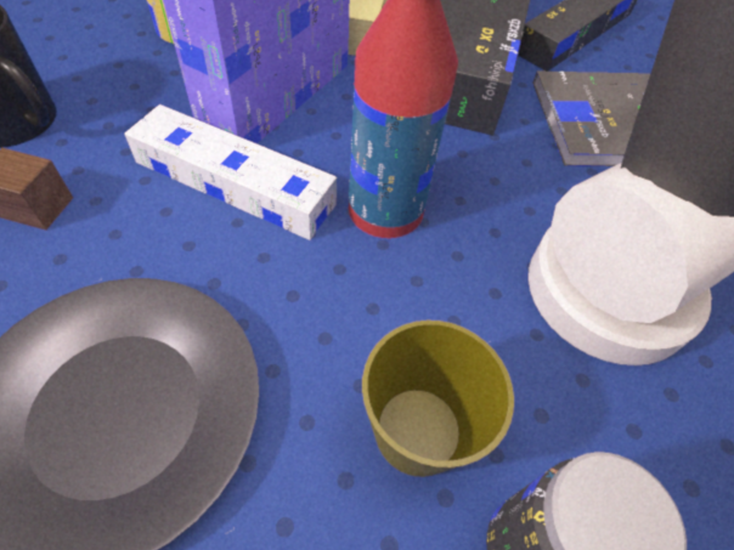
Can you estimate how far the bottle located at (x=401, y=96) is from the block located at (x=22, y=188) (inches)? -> 11.8 inches
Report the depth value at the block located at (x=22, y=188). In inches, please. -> 15.5 inches
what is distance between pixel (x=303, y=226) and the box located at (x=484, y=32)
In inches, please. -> 11.4 inches
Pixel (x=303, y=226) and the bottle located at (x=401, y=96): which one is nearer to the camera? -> The bottle located at (x=401, y=96)
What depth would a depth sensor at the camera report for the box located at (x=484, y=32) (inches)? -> 20.6 inches
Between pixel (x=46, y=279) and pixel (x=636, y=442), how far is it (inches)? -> 17.8 inches
